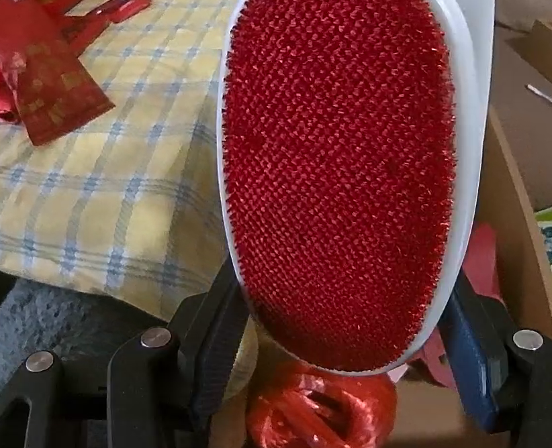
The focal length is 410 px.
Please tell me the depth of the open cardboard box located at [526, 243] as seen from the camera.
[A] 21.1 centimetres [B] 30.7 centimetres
[B] 30.7 centimetres
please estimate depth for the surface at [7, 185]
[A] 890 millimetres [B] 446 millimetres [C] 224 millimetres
[C] 224 millimetres
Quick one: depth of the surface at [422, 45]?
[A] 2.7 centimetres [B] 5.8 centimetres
[B] 5.8 centimetres
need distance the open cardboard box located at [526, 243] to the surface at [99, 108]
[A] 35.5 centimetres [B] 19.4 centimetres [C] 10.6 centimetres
[A] 35.5 centimetres
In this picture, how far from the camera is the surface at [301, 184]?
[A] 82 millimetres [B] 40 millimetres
[A] 82 millimetres
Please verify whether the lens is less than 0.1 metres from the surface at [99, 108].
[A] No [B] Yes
[A] No
